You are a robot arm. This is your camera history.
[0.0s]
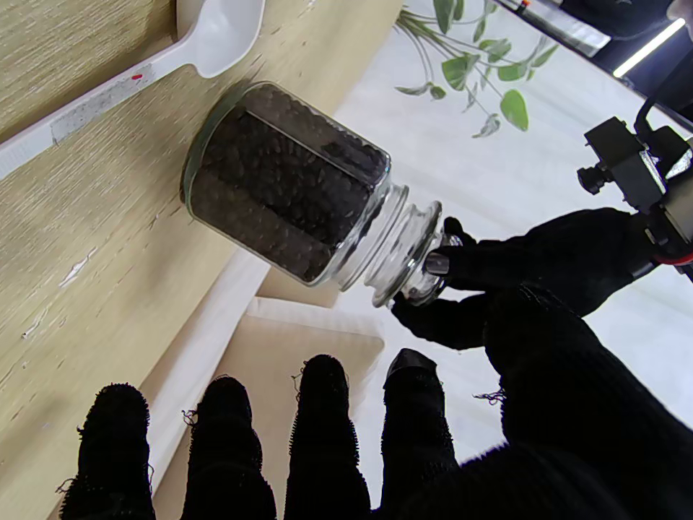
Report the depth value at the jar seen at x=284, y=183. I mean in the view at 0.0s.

Around 25 centimetres.

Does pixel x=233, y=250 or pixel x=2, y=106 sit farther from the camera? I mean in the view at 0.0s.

Pixel x=233, y=250.

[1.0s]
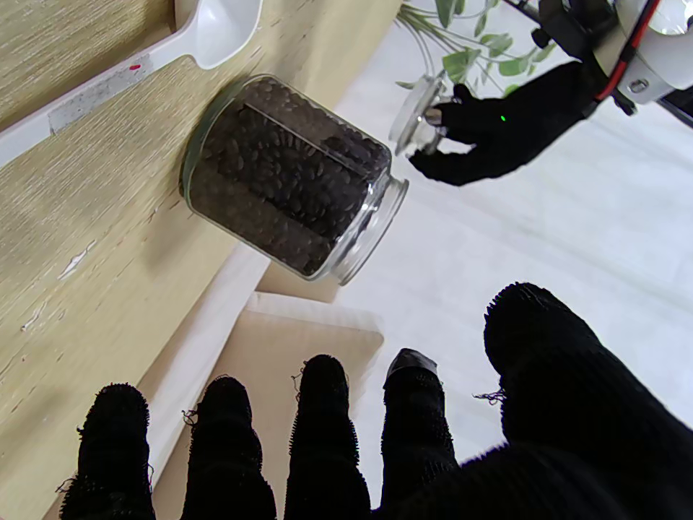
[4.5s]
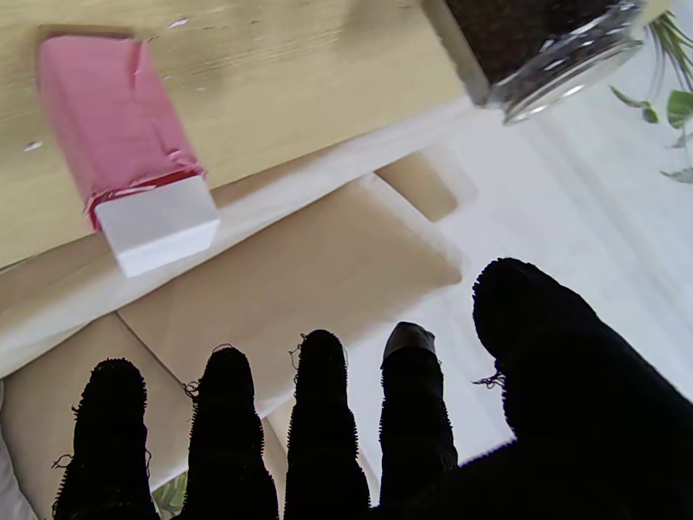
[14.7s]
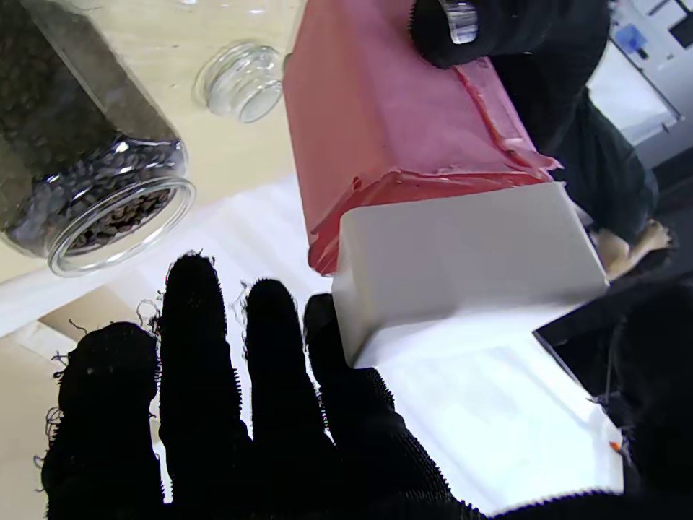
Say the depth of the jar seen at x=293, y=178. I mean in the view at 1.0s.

Around 25 centimetres.

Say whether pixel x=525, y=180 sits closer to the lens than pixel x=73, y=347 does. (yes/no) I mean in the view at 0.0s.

No.

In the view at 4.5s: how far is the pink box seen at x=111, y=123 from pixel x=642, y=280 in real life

Around 81 centimetres.

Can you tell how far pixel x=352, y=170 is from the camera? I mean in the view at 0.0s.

Around 26 centimetres.

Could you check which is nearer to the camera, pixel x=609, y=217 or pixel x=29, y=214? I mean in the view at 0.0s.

Pixel x=29, y=214.

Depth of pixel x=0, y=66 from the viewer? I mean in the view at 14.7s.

Around 18 centimetres.

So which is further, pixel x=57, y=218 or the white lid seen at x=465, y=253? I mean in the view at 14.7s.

Pixel x=57, y=218.

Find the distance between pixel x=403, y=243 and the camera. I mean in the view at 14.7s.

Around 9 centimetres.

